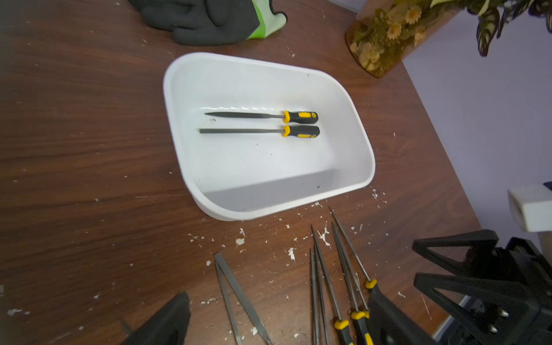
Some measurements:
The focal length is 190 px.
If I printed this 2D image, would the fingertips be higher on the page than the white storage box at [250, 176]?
No.
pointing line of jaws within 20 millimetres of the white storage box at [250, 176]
no
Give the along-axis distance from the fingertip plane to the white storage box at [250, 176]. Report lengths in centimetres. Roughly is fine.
The white storage box at [250, 176]: 17 centimetres.
